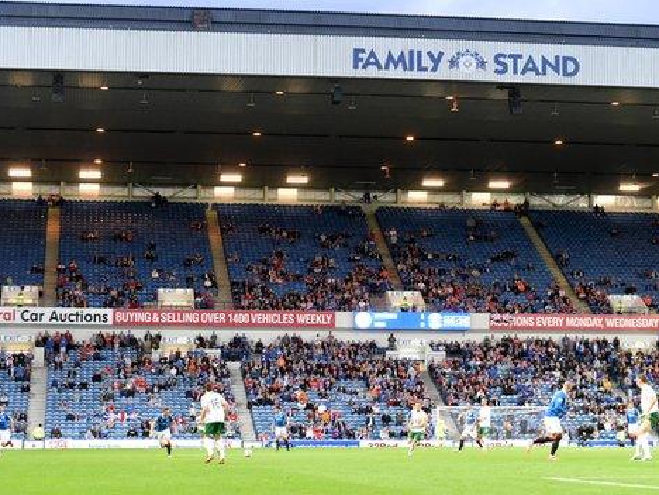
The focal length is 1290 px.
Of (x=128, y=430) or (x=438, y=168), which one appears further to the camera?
(x=438, y=168)

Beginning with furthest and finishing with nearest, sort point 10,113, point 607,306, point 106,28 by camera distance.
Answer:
point 607,306, point 10,113, point 106,28

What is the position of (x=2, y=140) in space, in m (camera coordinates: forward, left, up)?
(62.68, 15.82, 5.17)

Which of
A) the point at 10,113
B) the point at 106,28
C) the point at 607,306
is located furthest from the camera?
the point at 607,306

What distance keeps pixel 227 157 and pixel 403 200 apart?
44.9ft

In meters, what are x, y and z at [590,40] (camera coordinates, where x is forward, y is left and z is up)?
(50.78, -10.28, 8.15)

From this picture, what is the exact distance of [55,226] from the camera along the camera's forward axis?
70513 millimetres

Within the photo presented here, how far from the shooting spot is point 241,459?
3460 centimetres

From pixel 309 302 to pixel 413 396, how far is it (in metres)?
9.01

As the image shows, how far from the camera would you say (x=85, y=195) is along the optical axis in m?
74.1

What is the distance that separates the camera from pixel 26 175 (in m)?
71.2

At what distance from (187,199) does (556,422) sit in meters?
47.4

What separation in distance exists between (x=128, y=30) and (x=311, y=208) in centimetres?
2857

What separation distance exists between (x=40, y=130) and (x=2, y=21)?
13135mm

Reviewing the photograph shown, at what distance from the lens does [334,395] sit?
58721 mm

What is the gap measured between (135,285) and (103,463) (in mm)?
34286

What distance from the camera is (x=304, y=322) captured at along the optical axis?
6346 cm

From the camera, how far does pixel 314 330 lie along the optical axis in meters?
64.1

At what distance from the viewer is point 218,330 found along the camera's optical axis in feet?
207

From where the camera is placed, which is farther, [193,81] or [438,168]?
[438,168]

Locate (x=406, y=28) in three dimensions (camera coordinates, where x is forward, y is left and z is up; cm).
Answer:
(5006, -297, 846)

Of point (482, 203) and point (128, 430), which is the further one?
point (482, 203)

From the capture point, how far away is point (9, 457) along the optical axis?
3844 centimetres
